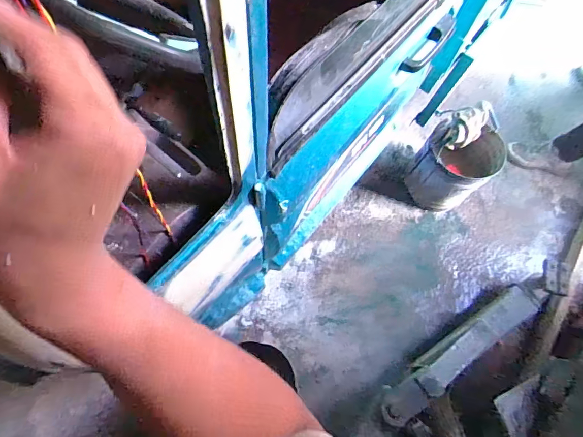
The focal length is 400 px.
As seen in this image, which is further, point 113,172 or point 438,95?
point 438,95

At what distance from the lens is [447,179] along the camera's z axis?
160.1cm

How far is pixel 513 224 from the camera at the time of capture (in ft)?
5.770

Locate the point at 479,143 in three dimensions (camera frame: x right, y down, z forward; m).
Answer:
(0.713, -0.293, 1.564)

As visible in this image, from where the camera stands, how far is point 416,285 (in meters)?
1.730

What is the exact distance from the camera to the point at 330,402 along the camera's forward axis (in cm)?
149.7

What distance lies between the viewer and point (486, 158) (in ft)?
5.071

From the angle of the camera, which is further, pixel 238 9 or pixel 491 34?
pixel 491 34

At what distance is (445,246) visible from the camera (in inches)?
68.65

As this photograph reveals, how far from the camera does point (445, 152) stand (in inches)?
63.47

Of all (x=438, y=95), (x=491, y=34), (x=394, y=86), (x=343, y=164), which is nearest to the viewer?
(x=394, y=86)

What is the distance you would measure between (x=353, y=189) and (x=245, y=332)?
0.753m

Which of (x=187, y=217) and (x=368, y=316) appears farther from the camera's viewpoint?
(x=368, y=316)

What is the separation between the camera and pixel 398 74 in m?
0.887

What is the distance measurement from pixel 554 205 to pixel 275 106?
5.585 ft

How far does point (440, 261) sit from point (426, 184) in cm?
34.0

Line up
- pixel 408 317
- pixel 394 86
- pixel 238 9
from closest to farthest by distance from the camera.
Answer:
pixel 238 9 < pixel 394 86 < pixel 408 317

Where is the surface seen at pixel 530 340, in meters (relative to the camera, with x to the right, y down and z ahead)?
(0.887, 0.448, 1.613)

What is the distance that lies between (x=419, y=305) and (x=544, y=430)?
0.533 metres

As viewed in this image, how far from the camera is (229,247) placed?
2.335ft

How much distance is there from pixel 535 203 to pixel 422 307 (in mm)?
683

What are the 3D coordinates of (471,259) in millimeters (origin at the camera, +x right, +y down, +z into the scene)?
(723, 160, 1705)

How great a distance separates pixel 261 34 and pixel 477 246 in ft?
5.212
